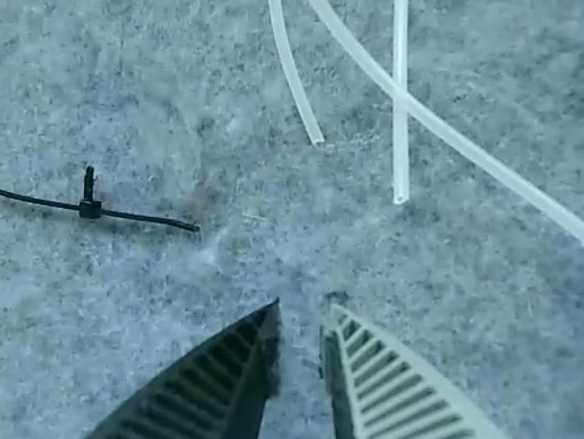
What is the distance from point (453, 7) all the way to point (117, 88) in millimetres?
93

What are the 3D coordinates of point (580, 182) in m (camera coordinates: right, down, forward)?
(0.060, -0.008, 0.123)

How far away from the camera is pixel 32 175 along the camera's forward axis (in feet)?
0.581

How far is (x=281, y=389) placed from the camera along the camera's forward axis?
0.143 m

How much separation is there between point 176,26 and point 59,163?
52mm

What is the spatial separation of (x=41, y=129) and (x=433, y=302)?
124 millimetres

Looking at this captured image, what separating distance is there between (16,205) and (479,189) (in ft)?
0.436

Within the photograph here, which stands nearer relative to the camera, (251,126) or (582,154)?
(582,154)

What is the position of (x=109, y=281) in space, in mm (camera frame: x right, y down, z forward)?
(-50, 17, 164)

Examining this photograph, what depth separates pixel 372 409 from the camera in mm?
96

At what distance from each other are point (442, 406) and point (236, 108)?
0.300 ft

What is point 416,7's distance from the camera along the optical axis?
0.138 metres

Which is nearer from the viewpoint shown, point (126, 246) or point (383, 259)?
point (383, 259)

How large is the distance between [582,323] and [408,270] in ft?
0.120

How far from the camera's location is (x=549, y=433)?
4.76 inches

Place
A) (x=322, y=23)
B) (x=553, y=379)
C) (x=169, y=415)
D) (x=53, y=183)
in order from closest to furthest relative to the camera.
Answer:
1. (x=169, y=415)
2. (x=553, y=379)
3. (x=322, y=23)
4. (x=53, y=183)

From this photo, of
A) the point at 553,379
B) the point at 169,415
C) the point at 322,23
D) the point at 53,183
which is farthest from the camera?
the point at 53,183

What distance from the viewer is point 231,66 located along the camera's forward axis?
15.5 centimetres

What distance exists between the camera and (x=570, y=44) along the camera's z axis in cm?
12.6

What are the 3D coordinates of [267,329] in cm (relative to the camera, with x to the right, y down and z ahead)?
(-0.5, 2.4, 12.7)

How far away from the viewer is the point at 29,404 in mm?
171

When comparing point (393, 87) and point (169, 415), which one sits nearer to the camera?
point (169, 415)

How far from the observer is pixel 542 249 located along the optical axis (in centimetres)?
12.4
